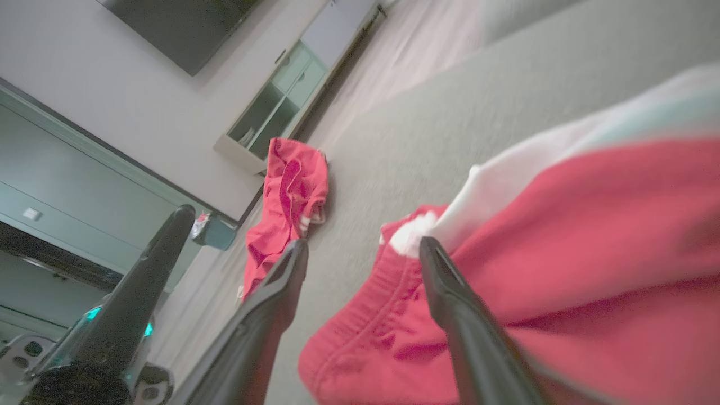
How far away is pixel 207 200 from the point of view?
213.3 centimetres

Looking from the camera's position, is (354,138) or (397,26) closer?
(354,138)

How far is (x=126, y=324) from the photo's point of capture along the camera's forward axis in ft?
0.41

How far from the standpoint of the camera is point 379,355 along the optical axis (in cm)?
10.6

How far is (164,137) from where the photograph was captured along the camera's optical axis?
1942 mm

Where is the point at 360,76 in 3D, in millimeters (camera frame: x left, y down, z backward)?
(3, -1147, -2123)

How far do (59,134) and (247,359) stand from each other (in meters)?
2.79

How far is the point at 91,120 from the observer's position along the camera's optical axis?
1.74 meters

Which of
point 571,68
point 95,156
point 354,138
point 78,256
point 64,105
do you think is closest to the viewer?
point 571,68

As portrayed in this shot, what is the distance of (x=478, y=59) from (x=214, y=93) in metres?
2.34

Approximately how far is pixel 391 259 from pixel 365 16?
3030mm

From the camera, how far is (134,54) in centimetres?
180.4

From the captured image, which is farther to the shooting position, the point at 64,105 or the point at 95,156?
the point at 95,156

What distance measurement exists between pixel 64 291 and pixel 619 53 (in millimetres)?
3275

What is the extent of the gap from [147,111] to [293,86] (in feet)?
3.40

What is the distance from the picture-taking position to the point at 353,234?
0.26 meters

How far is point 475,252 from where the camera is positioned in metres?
0.10

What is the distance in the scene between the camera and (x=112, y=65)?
1752 mm

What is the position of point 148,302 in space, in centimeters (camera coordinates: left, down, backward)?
(10.1, 3.7, -12.9)

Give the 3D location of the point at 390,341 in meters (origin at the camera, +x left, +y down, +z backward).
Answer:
(-0.012, 0.046, -0.109)

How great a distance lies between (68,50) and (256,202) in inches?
59.35

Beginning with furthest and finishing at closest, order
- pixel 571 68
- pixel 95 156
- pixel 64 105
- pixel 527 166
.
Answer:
pixel 95 156, pixel 64 105, pixel 571 68, pixel 527 166

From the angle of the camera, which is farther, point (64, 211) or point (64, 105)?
point (64, 211)
